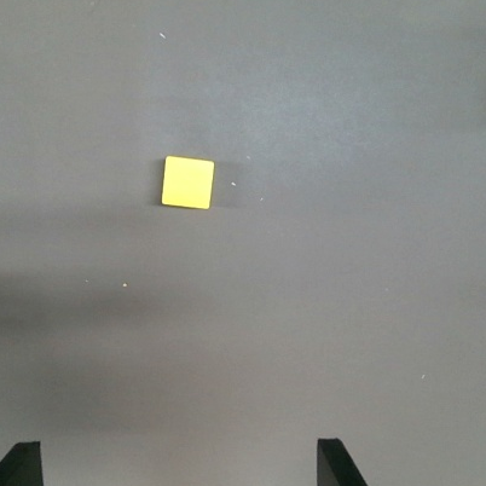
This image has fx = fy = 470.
**How far forward until the jaws are level with the small bright yellow cube?
A: 52.3cm B: 33.1cm**
B

**Please report the up or down distance, in the wrist camera image, between the gripper's pointing line and the small bright yellow cube.
A: up: 12.0cm B: down: 12.0cm**
A

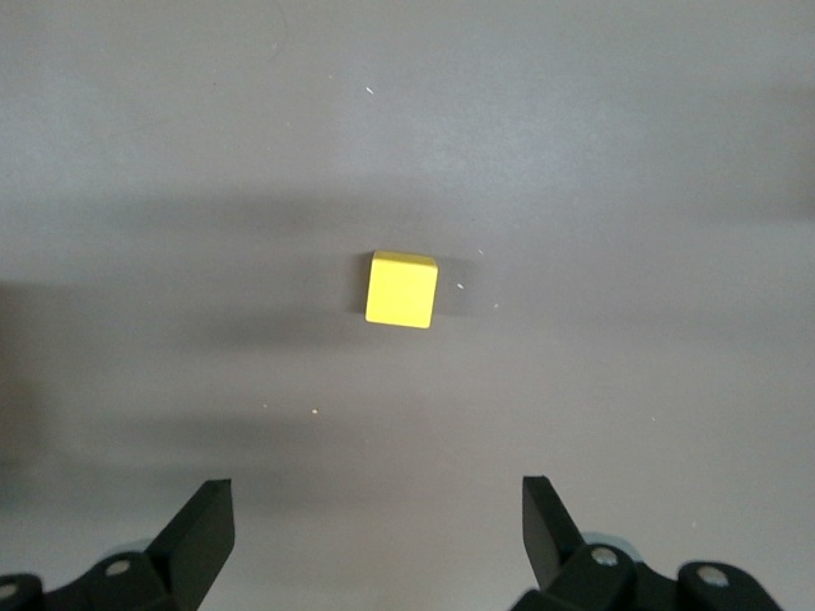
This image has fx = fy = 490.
**How far forward until the jaws are level with the small bright yellow cube?
A: 21.2cm B: 50.5cm C: 77.9cm D: 32.7cm**
A

**Please report the up or down distance, in the wrist camera image, between the gripper's pointing line and the small bright yellow cube.
A: down: 5.7cm B: up: 5.7cm**
B

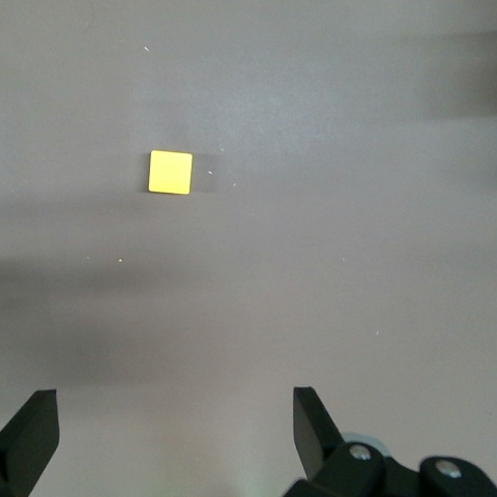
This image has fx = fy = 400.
**How far forward until the jaws are level with the small bright yellow cube?
A: 59.4cm B: 33.5cm**
B

**Please report the up or down distance, in the wrist camera image, between the gripper's pointing line and the small bright yellow cube.
A: up: 12.0cm B: down: 12.0cm**
A

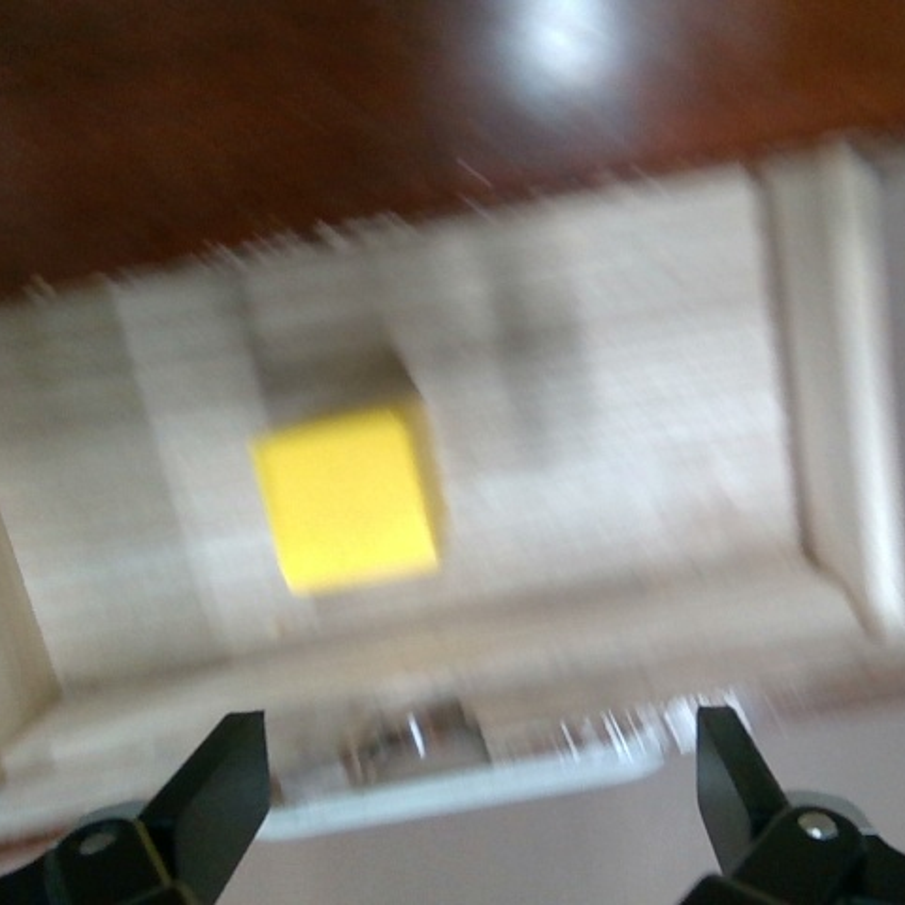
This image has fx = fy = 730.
**How far forward until the jaws are level with the yellow block?
A: 10.6cm B: 17.2cm C: 6.6cm**
A

**Please report the up or down distance, in the wrist camera image, between the gripper's pointing line and the yellow block.
A: down: 3.8cm B: up: 3.8cm**
B

